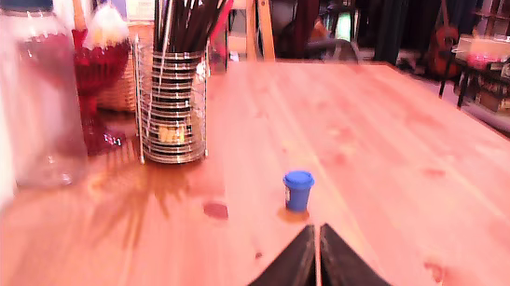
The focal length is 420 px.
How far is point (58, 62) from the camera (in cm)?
45.4
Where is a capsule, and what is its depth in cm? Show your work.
Pixel: (298, 189)
Edge pixels: (298, 170), (298, 211)
Apparent size = 211 - 170 = 41 px
Physical size ≈ 4.7 cm
Distance = focal length × physical size / apparent size = 420 × 4.7 / 41 = 48.1 cm
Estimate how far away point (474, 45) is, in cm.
271.6
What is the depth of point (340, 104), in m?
0.86
